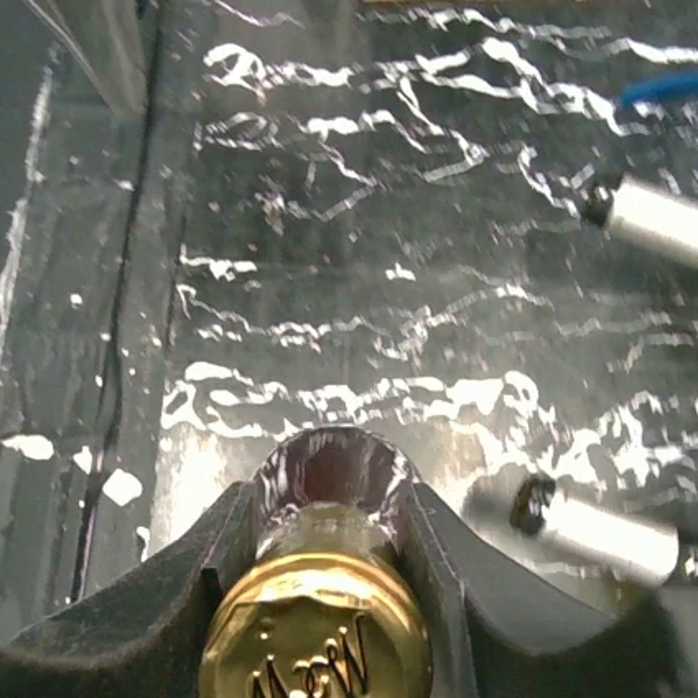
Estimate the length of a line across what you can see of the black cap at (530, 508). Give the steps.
True size ≈ 2.8 cm
Edge pixels: (523, 532), (542, 474)
Size in the image = √((542 - 523)² + (532 - 474)²) = 61 px
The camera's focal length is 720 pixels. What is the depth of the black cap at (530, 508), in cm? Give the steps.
Distance from the camera = focal length × true size / size in the image = 720 × 2.8 / 61 = 33.0 cm
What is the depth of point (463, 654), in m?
0.079
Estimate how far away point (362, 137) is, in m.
0.441
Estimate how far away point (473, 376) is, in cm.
41.7
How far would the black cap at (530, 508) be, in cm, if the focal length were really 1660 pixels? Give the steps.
Distance from the camera = focal length × true size / size in the image = 1660 × 2.8 / 61 = 76.2 cm
